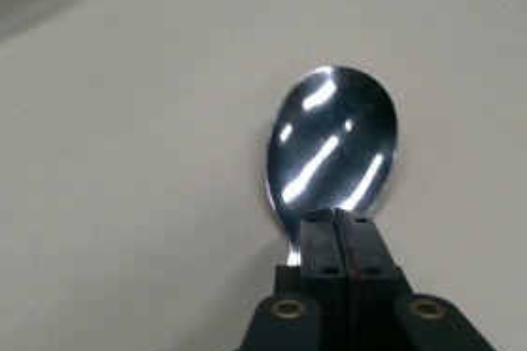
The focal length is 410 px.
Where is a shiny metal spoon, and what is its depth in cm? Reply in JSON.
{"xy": [333, 134], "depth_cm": 10.4}
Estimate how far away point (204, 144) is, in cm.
12.9
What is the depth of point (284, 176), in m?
0.103
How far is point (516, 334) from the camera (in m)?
0.113
